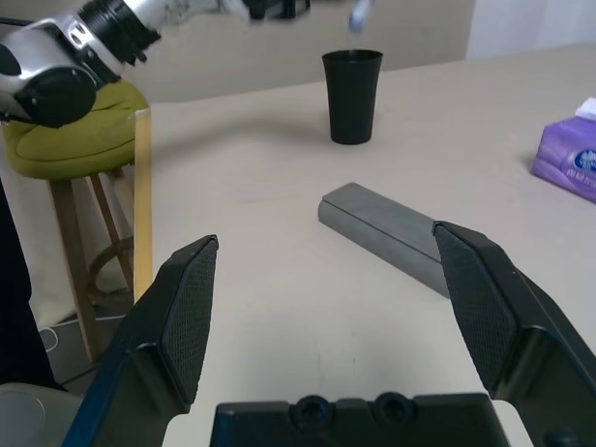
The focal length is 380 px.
Along the viewing direction, how far away is the spot at pixel 547,81, in inches? -> 30.0 inches.
At what distance from the camera does the cup at 352,97 appear, in inches? -> 20.6 inches.
How far into the scene is the spot at pixel 475,108, counting from the camera, in inches? -> 25.8 inches.
